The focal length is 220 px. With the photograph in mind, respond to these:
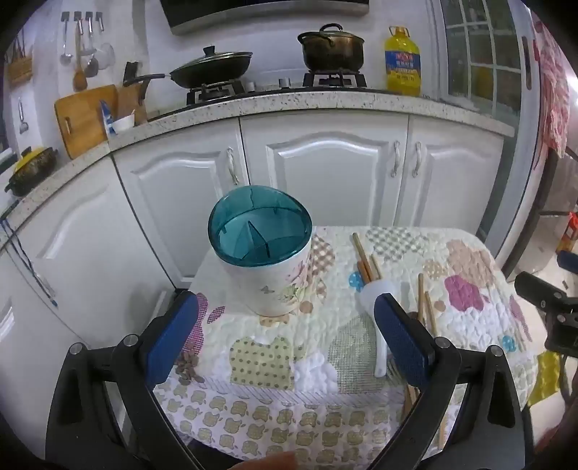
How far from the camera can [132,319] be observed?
1.970 ft

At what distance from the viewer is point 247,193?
0.954ft

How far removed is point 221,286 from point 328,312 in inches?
6.73

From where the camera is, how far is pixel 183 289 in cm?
91.2

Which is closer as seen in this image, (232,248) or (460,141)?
(232,248)

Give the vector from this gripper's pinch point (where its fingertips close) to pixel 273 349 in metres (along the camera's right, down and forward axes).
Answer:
(-0.015, 0.104, 0.121)

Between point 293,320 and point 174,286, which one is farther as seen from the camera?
point 174,286

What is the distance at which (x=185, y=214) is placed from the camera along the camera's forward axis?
2.189 ft

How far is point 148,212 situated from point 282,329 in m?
0.642

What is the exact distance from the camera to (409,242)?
377 millimetres

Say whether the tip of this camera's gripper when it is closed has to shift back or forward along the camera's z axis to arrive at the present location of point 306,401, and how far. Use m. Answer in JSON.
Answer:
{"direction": "forward", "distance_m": 0.063}

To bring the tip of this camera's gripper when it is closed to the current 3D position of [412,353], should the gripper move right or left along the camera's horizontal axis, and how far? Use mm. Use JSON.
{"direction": "right", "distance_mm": 51}

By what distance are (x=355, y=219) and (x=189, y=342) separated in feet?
1.858

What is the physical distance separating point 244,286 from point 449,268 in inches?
13.46

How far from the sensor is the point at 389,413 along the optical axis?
0.164 meters

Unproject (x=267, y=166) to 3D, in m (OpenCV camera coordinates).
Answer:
(-0.049, -0.184, 0.567)

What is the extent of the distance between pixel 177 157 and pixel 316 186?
1.319ft

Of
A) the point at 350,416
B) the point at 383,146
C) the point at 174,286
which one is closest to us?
the point at 350,416

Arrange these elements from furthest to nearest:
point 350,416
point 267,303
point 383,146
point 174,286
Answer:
point 174,286 → point 383,146 → point 267,303 → point 350,416

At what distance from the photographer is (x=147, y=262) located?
0.733 m

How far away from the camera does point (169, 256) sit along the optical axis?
2.606ft

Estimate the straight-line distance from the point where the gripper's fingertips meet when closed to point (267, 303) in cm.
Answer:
14.4

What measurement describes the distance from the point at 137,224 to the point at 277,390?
0.743 meters

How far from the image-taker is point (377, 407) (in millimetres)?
174

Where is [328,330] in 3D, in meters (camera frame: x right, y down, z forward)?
(0.055, 0.120, 0.265)

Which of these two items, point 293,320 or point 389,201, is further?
point 389,201

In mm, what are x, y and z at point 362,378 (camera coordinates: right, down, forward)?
(88, 162, 206)
